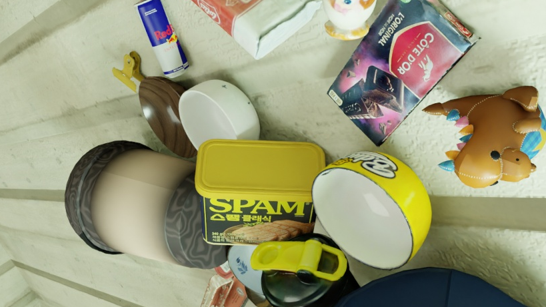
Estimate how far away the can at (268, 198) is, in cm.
67.9
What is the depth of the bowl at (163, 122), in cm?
80.5
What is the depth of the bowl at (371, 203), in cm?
58.6
